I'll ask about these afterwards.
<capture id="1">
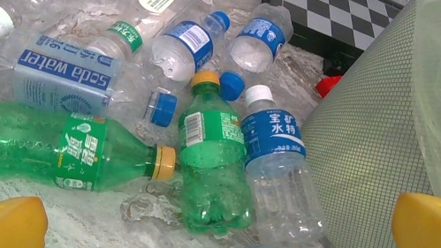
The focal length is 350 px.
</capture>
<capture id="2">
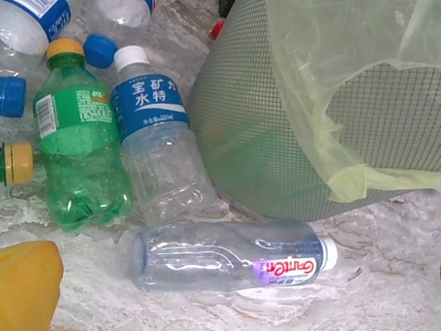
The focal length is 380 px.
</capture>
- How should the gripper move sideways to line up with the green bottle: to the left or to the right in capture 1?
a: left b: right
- a: left
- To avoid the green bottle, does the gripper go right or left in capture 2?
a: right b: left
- a: right
